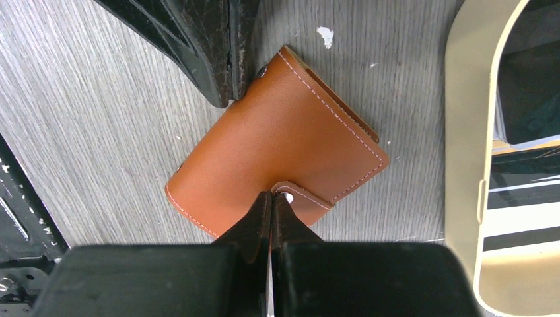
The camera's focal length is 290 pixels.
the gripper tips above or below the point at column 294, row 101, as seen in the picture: below
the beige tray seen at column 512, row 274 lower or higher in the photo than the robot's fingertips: lower
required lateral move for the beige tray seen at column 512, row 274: right
